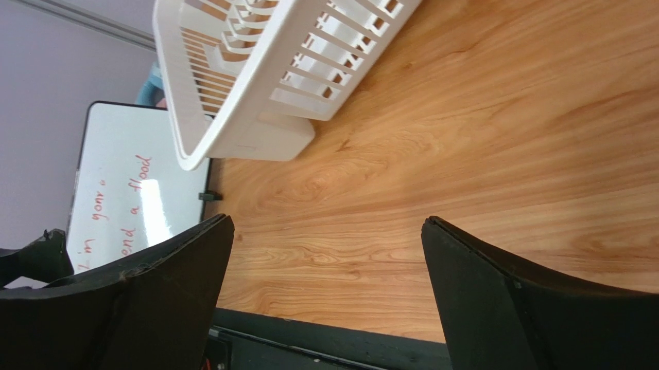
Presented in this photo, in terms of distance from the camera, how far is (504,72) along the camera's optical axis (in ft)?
0.862

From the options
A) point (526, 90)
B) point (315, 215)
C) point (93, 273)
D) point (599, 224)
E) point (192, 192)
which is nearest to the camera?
point (93, 273)

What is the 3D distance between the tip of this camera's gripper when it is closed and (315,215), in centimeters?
26.6

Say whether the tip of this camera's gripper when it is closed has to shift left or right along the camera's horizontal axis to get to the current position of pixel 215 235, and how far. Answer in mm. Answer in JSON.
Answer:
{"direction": "left", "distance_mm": 43}

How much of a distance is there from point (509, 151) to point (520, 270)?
20.0 cm

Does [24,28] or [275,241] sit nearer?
[275,241]

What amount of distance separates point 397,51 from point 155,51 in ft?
2.747

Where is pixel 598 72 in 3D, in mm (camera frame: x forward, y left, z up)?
(218, -181, 74)

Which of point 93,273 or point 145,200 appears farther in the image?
point 145,200

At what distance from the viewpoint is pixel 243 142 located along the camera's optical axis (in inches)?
13.87

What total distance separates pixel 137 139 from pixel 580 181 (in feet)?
2.272

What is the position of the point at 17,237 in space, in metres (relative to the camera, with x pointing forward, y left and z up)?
(0.697, 0.652, -0.113)

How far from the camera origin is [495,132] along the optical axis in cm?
26.3

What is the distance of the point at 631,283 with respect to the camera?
196 millimetres

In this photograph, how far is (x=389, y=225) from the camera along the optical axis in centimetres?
32.9

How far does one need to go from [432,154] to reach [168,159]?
0.516m

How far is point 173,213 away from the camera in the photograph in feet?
2.048

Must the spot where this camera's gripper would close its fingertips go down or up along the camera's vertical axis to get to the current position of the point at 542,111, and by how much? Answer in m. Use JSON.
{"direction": "up", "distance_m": 0.070}

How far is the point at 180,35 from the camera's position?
1.842 feet

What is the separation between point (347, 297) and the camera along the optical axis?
360 millimetres

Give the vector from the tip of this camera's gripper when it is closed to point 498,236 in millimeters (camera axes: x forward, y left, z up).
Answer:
(104, -134, -23)

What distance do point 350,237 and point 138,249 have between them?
477 millimetres

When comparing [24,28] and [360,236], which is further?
[24,28]

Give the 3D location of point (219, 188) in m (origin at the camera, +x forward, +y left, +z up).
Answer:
(0.622, 0.198, -0.008)

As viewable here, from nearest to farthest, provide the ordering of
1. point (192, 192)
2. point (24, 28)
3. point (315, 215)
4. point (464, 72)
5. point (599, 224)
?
point (599, 224) < point (464, 72) < point (315, 215) < point (192, 192) < point (24, 28)

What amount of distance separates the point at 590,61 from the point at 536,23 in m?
0.051

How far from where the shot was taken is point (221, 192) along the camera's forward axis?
616 millimetres
